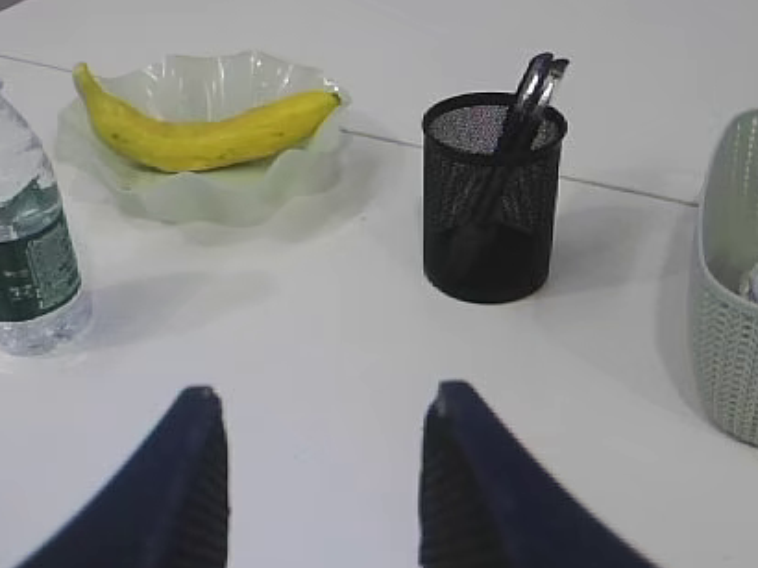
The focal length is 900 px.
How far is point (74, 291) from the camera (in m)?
0.53
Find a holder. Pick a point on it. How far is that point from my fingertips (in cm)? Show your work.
Where the fingertips would meet: at (317, 409), depth ≈ 12.1 cm
Holder: at (490, 198), depth ≈ 50.8 cm
Ahead = object depth - fingertip depth = 50.8 - 12.1 = 38.7 cm
Right of the fingertips ≈ 9.3 cm
Down from the fingertips ≈ -3.7 cm
Total distance = √(ahead² + right² + down²) = √(38.7² + 9.3² + (-3.7)²) = 40.0 cm
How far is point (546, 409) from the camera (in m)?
0.47
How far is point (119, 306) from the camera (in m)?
0.57
